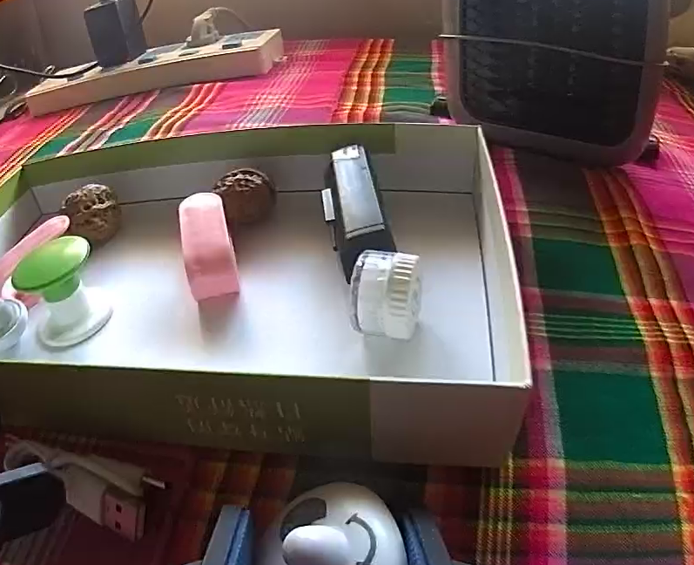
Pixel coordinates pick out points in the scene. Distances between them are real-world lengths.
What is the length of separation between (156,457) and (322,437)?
0.176 ft

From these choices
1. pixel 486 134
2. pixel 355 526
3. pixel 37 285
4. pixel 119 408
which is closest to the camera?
pixel 355 526

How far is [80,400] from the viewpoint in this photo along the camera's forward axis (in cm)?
13.8

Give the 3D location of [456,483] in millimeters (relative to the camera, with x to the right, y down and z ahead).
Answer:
(30, 53, 135)

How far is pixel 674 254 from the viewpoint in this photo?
0.691 ft

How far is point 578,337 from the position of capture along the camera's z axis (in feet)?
0.572

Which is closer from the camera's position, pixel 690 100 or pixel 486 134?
pixel 486 134

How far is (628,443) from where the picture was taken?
14.0cm

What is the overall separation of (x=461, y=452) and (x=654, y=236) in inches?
6.28

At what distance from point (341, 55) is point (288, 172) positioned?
265 millimetres

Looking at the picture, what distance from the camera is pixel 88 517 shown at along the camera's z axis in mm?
132

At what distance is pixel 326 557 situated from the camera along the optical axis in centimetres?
9.4

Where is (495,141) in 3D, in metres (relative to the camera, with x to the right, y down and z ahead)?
(0.081, -0.080, 0.285)

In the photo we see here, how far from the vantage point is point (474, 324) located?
7.03 inches

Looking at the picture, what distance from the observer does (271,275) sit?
20.7 cm

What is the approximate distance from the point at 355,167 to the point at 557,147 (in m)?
0.125

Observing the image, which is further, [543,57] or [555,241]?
[543,57]

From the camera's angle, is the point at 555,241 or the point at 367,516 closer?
the point at 367,516

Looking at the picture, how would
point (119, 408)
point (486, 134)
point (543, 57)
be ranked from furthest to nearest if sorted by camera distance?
point (486, 134) > point (543, 57) > point (119, 408)

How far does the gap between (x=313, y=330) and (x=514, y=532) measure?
0.308ft

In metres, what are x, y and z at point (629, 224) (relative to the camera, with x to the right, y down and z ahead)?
(0.131, -0.032, 0.227)

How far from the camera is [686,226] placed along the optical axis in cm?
22.9

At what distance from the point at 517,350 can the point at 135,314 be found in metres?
0.142
